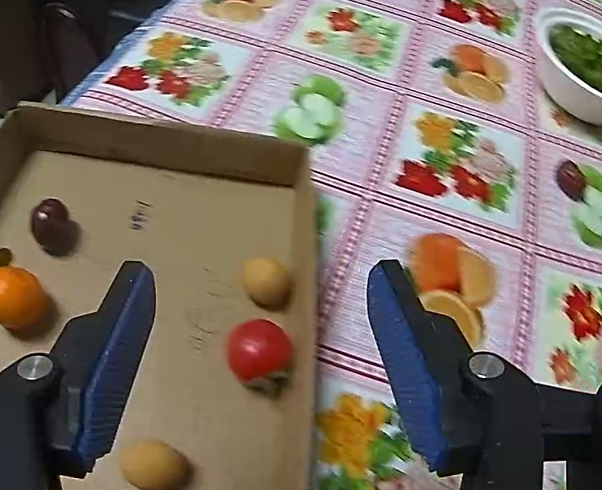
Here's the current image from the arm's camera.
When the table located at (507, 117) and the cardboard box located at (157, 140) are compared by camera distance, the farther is the table.
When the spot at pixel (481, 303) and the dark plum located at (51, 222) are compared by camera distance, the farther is the spot at pixel (481, 303).
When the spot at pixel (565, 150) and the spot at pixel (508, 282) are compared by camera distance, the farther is the spot at pixel (565, 150).
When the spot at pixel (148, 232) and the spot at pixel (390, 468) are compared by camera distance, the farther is the spot at pixel (148, 232).
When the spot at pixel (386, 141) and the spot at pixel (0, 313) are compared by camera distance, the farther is the spot at pixel (386, 141).
